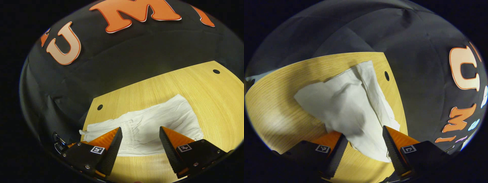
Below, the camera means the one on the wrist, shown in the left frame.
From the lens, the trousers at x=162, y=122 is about 9.7 in away.
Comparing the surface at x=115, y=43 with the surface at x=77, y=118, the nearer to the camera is the surface at x=115, y=43.
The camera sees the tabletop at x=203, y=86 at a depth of 9.7 in.
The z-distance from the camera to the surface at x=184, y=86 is 12.6 in.
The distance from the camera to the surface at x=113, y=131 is 5.1 in.
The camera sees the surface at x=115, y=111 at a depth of 18.1 in.
